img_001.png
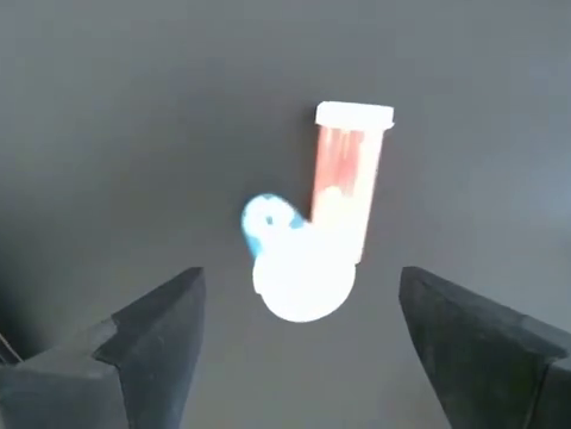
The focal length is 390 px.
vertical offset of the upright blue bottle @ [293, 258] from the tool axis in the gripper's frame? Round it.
1 cm up

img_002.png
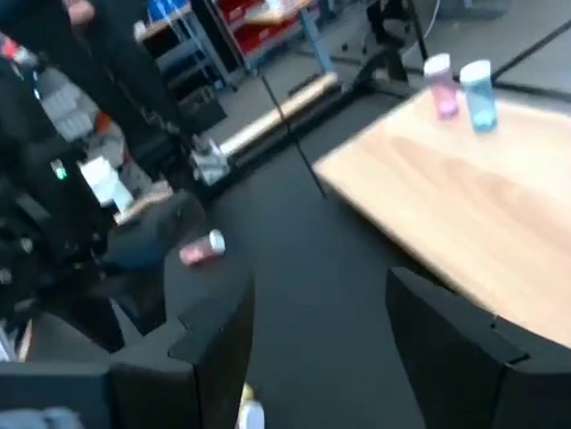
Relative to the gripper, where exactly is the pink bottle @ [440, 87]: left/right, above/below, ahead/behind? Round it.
16 cm to the right / 4 cm up / 35 cm forward

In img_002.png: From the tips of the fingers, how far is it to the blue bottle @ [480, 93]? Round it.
about 35 cm

